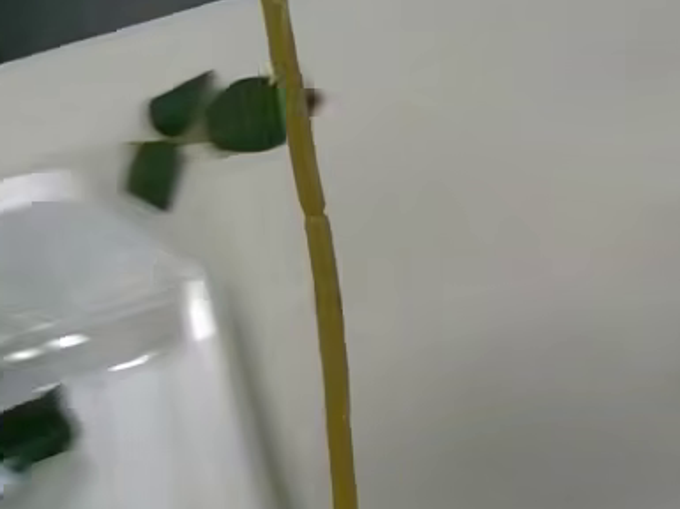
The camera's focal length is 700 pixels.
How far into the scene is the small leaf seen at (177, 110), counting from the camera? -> 16.0 inches
